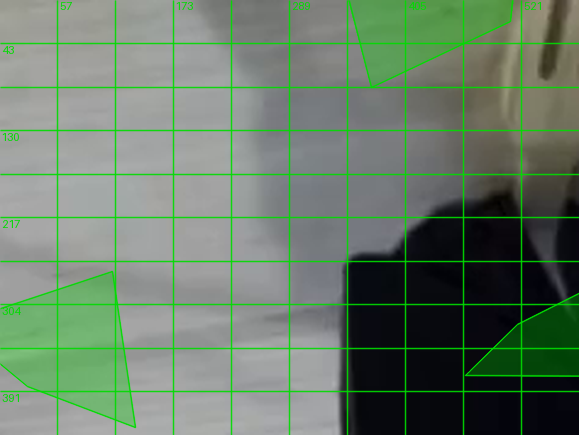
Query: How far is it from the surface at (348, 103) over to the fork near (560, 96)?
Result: 0.048 meters
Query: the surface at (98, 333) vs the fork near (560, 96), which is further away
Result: the surface at (98, 333)
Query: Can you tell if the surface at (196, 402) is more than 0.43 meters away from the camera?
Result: no
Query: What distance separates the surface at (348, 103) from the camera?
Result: 0.192 meters
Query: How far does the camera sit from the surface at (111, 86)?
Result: 0.192 meters
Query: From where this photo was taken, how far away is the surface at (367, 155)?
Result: 0.199 meters
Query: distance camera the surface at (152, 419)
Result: 0.245 meters
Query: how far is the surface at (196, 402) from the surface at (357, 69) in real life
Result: 0.104 meters
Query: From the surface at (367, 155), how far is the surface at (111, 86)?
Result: 0.058 meters
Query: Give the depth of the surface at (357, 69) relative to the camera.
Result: 0.188 meters
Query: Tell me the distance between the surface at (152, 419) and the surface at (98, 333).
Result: 0.031 meters
